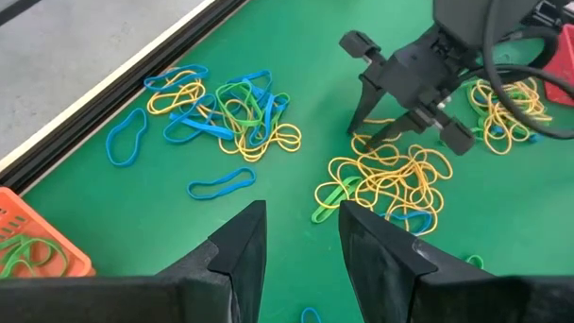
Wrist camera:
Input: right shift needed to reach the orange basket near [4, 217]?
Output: no
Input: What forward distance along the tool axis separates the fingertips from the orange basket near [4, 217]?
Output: 14.5cm
